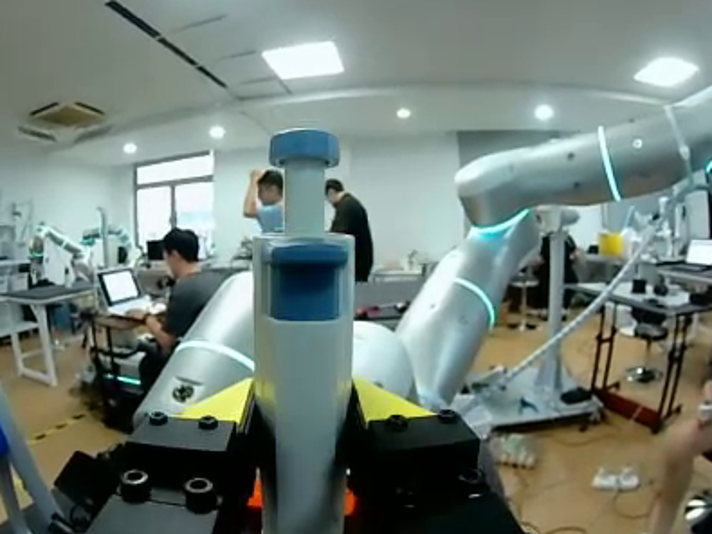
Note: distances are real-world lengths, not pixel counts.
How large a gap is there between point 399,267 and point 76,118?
3935 mm

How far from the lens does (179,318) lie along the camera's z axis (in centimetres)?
165.4

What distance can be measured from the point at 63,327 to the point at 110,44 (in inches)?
136.83

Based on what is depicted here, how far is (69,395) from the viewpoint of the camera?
2154 millimetres

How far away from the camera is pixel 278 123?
4418mm

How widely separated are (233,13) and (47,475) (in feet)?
9.79

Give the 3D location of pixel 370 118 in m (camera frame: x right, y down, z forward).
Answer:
(0.213, -1.822, 4.480)

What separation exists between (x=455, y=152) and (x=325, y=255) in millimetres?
5616

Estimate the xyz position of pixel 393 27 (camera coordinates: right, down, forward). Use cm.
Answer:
(34.4, -177.6, 247.3)

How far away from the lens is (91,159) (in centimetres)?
462.5

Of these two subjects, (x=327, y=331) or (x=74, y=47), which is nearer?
(x=327, y=331)

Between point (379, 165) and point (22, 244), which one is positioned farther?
point (379, 165)

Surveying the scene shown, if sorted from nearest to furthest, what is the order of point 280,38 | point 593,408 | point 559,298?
1. point 593,408
2. point 559,298
3. point 280,38

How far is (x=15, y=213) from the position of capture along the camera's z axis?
3323mm

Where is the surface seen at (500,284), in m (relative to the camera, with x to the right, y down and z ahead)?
(0.184, 0.024, 0.464)

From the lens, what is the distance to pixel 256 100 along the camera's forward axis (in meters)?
3.67

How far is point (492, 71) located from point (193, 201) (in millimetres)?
4571

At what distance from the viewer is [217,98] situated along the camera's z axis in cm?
358.0

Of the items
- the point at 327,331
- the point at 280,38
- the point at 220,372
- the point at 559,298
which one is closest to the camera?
the point at 327,331

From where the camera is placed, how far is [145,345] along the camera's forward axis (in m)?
2.63

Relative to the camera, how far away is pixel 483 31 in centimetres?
250.2

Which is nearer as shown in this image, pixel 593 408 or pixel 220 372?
pixel 220 372

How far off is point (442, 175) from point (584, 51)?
2.90m
